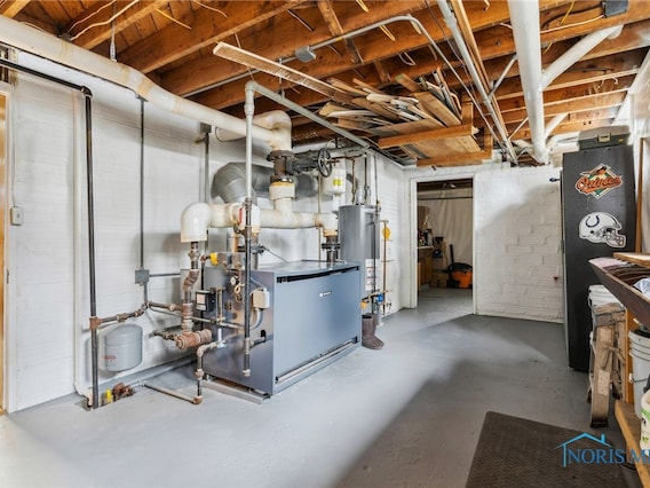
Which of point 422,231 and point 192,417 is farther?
point 422,231

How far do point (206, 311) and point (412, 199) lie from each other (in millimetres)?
4410

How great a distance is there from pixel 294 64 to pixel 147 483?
9.65ft

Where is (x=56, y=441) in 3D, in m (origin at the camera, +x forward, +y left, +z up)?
(2.04, 1.59, -1.17)

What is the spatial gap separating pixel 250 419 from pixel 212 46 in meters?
2.82

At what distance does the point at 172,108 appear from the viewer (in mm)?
2670

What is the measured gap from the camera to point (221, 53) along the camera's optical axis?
220cm

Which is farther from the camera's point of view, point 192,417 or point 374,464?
point 192,417

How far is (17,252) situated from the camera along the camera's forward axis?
2.35 m

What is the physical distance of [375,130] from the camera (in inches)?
144

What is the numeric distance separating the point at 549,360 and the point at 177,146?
13.8 feet

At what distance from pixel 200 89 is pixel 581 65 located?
3.24 m

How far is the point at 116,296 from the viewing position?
2.87m

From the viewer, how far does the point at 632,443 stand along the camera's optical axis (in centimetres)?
149

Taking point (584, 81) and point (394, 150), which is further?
point (394, 150)

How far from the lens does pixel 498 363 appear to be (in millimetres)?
3410

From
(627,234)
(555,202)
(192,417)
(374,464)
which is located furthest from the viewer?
(555,202)

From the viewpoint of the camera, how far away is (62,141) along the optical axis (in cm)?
257

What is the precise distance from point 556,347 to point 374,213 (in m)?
2.48

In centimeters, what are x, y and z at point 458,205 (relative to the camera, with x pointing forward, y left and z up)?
(902, -340, 98)

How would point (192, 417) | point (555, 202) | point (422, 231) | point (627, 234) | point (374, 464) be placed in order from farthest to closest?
point (422, 231), point (555, 202), point (627, 234), point (192, 417), point (374, 464)

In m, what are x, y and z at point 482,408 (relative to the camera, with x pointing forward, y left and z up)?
(2.51, -1.12, -1.17)

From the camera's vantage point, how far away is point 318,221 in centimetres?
380
